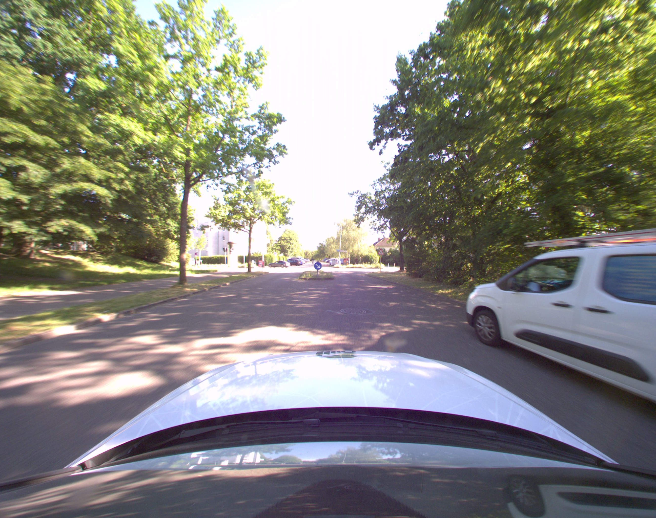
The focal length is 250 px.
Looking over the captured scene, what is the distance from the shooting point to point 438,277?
44.9 feet

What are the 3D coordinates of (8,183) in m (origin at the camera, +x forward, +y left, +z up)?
(7.63, 10.05, 2.26)

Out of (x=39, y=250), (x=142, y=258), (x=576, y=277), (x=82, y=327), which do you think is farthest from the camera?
(x=142, y=258)

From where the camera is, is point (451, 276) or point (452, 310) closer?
point (452, 310)

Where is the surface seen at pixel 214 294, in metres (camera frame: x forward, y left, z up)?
(11.60, 5.58, -1.71)

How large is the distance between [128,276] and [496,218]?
21249 millimetres

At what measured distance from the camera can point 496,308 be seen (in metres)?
4.26

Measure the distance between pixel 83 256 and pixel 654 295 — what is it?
29867mm

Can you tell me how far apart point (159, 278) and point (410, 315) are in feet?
60.0

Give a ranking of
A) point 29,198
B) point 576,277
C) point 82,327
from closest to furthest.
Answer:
point 576,277 < point 82,327 < point 29,198

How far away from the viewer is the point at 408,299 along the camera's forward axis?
958cm

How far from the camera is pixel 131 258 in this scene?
26.0 m

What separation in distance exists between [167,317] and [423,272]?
13686 millimetres

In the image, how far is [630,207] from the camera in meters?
5.51

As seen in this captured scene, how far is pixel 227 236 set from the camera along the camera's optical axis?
72377mm

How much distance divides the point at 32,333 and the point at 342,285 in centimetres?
1124

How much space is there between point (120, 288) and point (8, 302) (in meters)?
3.79

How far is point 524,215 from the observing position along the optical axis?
767 centimetres

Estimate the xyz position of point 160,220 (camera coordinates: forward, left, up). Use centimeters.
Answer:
(1857, 1305, 273)

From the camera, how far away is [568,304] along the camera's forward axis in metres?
3.08

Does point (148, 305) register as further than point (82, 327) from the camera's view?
Yes

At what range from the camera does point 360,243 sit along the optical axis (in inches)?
2005
